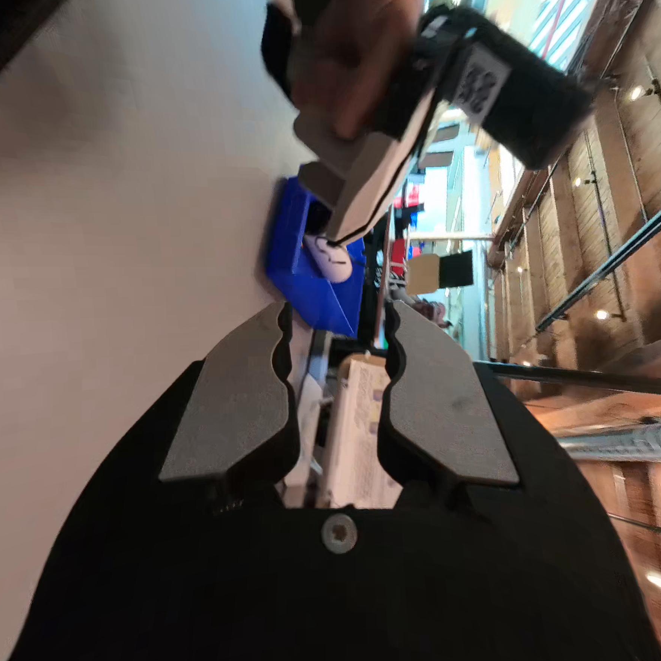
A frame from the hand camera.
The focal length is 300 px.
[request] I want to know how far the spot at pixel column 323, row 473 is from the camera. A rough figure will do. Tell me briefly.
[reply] Estimated at 0.55 metres.
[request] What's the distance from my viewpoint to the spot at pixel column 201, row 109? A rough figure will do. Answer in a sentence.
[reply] The spot at pixel column 201, row 109 sits about 0.30 metres away.
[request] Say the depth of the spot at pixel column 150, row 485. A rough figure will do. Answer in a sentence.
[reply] That's 0.06 metres.
